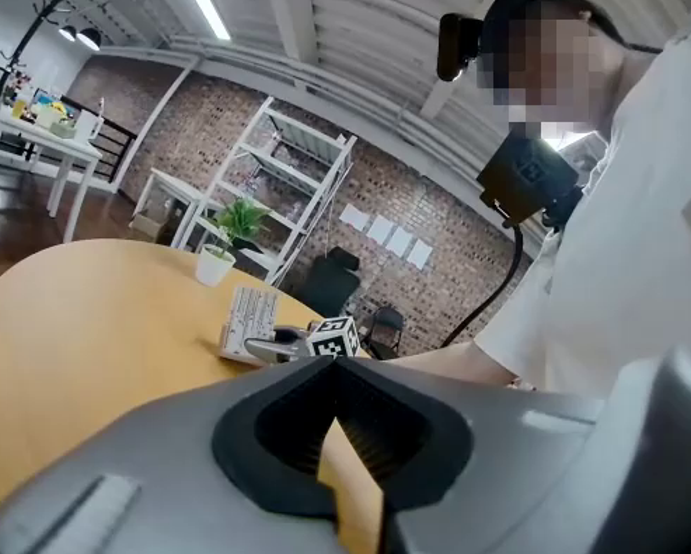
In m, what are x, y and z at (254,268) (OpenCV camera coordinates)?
(-1.078, -0.086, 2.364)

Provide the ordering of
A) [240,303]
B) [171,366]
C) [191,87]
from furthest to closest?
[191,87] → [240,303] → [171,366]

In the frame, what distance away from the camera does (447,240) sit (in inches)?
100.69

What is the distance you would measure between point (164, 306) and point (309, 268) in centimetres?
208.7

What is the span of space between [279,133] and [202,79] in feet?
7.583

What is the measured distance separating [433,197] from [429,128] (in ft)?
2.869

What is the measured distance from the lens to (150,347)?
0.268m

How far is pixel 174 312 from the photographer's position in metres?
0.379

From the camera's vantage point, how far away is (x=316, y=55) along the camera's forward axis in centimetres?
178.0

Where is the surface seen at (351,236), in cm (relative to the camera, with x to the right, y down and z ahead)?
(7.0, -48.2, 246.4)

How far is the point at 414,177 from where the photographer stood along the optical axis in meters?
2.415

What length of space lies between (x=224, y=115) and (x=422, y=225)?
3148mm

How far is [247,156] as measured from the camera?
7.507 ft

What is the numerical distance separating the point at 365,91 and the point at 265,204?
174.0cm

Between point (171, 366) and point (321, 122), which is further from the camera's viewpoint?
point (321, 122)

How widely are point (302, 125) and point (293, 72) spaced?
104.6 centimetres

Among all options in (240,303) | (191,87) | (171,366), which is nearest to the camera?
(171,366)

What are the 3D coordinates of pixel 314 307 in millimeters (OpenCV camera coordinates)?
(-297, 304, 2037)

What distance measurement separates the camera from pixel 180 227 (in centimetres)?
178.4

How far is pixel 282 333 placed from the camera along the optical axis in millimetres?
411

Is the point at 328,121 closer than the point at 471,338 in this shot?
Yes

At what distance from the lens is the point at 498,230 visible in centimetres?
252.3

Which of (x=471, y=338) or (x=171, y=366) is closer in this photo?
(x=171, y=366)
